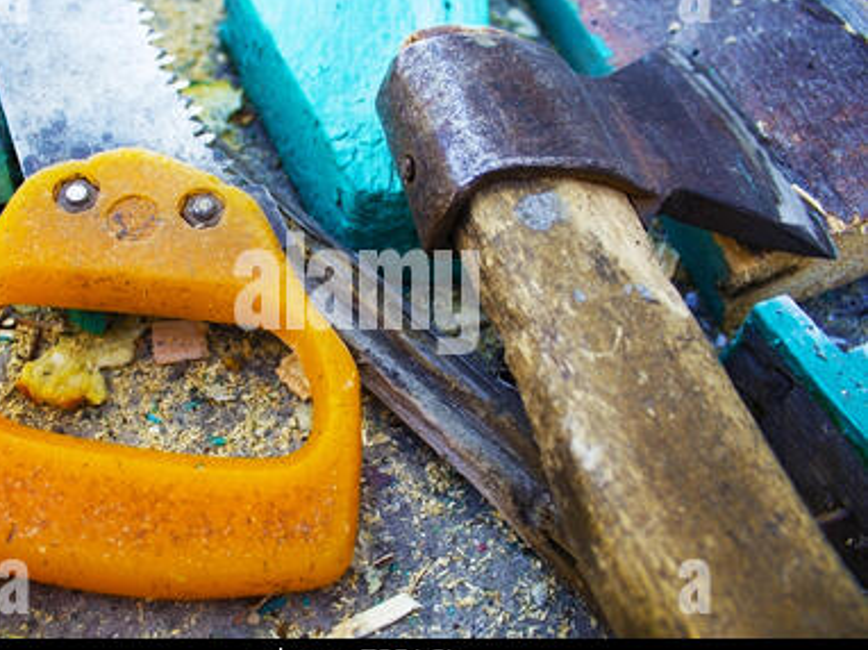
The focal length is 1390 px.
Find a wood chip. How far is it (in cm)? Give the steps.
Position in the image: (376, 617)
Edges: (328, 637), (414, 601)
Apparent size = √((414 - 328)² + (637 - 601)²) = 93 px
True size ≈ 2.5 cm
Depth = focal length × true size / apparent size = 1390 × 2.5 / 93 = 37.4 cm
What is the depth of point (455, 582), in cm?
38.0
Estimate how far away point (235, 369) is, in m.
0.417
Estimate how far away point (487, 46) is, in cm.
38.8
